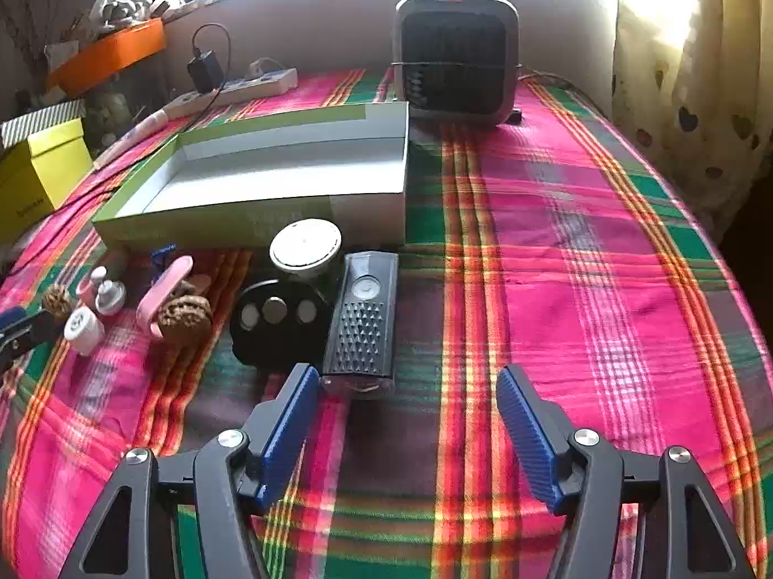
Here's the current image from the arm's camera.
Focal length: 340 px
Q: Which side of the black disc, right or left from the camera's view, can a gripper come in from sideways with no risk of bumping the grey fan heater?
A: left
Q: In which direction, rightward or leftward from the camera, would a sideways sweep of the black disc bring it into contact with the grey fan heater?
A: rightward
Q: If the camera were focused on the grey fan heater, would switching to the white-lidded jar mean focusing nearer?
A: yes
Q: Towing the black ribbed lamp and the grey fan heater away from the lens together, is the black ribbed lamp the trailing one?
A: yes
